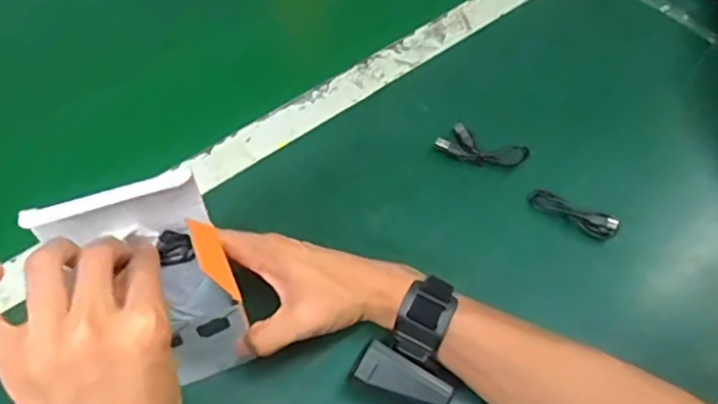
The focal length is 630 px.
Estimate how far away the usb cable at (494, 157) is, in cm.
57.1
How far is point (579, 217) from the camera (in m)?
0.540
